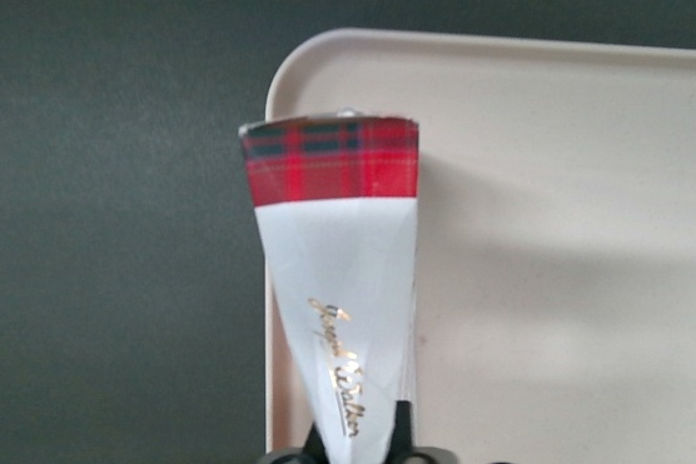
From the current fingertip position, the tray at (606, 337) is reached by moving 106mm right, 12mm up and 55mm forward.
